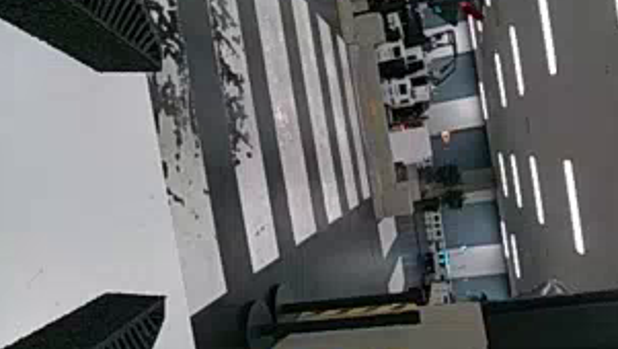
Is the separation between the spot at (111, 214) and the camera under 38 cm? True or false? False.
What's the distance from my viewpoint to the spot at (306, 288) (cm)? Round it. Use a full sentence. In this image, the depth of the spot at (306, 288) is roughly 333 cm.
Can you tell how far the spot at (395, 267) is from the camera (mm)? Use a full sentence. The distance between the lens and the spot at (395, 267) is 7793 mm.
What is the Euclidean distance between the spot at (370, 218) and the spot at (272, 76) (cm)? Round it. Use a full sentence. From the spot at (370, 218) to the spot at (272, 76) it is 338 cm.
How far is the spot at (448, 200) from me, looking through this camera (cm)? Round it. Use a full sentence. The depth of the spot at (448, 200) is 1501 cm.
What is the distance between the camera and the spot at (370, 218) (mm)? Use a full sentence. Relative to the camera, the spot at (370, 218) sits at a depth of 6199 mm.
